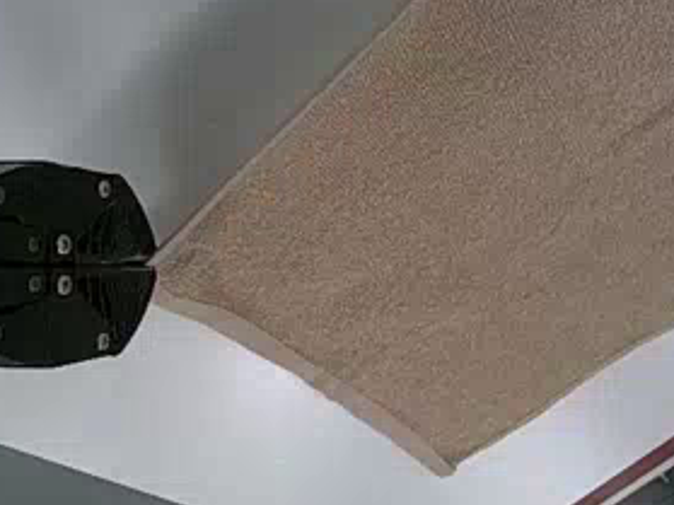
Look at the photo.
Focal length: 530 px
Depth reading at the surface at (605, 460)? Answer in metres. A rough figure will do. -> 0.48 metres
Could you check which is nearer to the camera, the surface at (107, 450) or the surface at (624, 416)? -> the surface at (107, 450)
What's the straight distance from the surface at (525, 158) over to the surface at (605, 460)? Answer in metres. A rough figure will do. -> 0.35 metres
